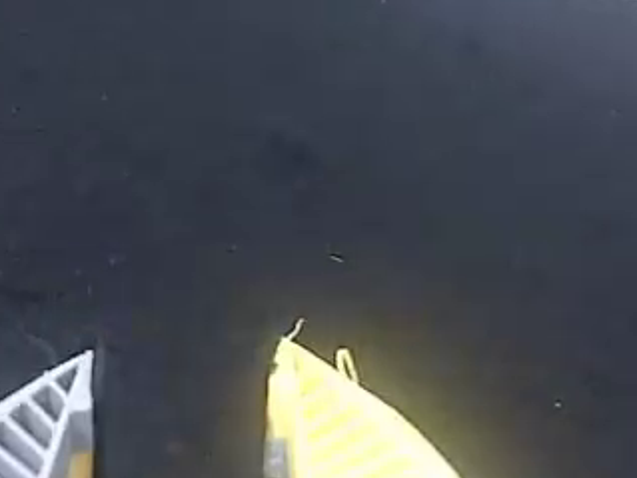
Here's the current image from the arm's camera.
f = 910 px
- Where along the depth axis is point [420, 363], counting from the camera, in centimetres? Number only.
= 26.7
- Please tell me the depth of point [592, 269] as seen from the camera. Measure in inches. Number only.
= 12.4
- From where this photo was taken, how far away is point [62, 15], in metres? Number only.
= 0.341
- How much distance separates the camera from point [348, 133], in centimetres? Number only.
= 33.4
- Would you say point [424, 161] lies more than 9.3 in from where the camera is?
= yes
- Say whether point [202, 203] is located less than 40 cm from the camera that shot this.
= yes
